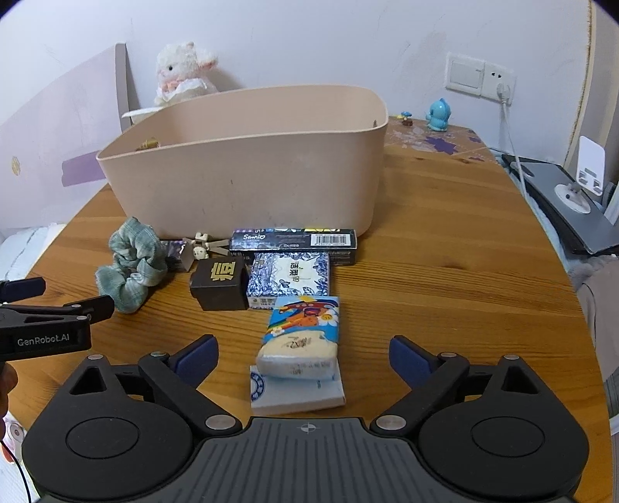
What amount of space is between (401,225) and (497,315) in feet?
0.460

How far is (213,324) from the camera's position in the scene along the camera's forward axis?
0.228 meters

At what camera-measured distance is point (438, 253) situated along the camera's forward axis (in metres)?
0.268

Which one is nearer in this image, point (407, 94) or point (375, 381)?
point (375, 381)

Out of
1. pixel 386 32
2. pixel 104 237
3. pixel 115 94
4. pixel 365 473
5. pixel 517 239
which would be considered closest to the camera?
pixel 365 473

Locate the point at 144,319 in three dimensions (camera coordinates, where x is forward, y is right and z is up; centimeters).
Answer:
(23.4, -14.9, -4.4)

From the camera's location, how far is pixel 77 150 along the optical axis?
62.3cm

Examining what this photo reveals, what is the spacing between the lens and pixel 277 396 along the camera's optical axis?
0.560 feet

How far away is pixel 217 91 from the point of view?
0.556 m

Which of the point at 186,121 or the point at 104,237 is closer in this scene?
the point at 104,237

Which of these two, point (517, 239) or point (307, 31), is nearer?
point (517, 239)

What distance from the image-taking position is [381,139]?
8.03 inches

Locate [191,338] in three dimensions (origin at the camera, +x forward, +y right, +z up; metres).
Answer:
(0.219, -0.094, -0.054)

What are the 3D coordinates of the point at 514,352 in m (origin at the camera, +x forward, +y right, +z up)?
(0.187, 0.170, -0.066)

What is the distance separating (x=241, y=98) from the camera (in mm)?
345

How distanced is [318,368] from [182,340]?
0.398ft

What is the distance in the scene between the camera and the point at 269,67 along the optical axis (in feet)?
1.745

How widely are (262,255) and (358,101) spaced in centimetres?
24.1

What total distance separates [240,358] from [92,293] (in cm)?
20.2

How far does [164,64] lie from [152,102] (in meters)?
0.206

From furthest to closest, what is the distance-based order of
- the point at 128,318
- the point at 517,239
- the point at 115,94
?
1. the point at 115,94
2. the point at 517,239
3. the point at 128,318

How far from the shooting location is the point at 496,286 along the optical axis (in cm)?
23.5

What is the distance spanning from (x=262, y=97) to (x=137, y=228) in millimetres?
247
